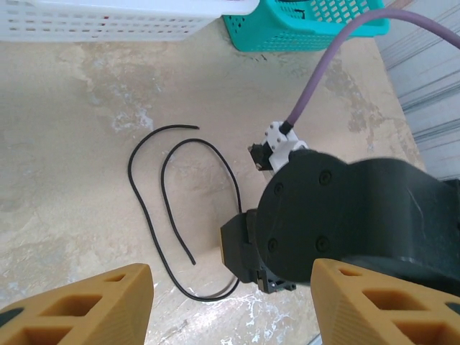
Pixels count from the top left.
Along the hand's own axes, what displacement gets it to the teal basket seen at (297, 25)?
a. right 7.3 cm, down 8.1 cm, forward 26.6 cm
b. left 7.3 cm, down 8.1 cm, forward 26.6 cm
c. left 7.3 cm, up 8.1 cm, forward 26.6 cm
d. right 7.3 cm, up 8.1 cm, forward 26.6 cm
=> d.
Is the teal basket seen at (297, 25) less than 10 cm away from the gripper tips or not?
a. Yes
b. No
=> b.
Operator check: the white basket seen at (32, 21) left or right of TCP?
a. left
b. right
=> a.
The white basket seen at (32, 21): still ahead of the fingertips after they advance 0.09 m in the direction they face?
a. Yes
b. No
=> a.
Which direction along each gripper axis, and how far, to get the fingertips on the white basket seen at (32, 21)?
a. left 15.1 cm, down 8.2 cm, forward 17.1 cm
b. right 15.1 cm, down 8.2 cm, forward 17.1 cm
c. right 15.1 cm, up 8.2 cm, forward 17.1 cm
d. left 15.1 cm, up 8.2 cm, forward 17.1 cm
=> d.
